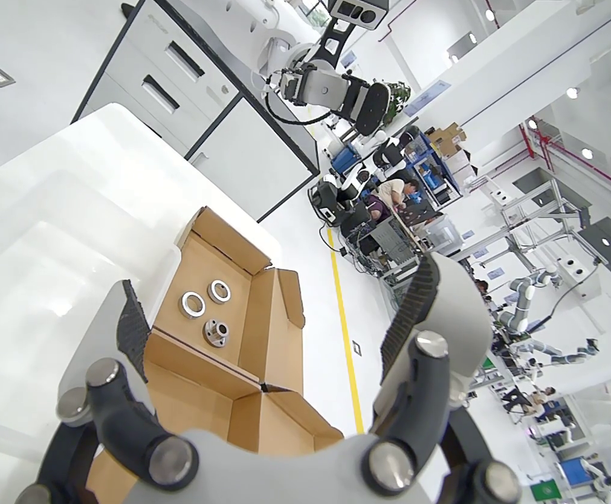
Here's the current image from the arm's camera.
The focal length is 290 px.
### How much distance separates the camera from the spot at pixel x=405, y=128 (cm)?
The spot at pixel x=405, y=128 sits about 462.9cm away.

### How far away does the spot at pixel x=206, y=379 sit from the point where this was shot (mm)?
Maybe 442mm.

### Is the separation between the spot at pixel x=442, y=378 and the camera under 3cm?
No

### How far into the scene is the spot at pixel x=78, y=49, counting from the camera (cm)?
It's about 203.9cm away.

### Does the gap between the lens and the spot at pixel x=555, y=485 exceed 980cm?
No

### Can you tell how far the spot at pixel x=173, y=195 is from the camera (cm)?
Looks like 65.7cm.

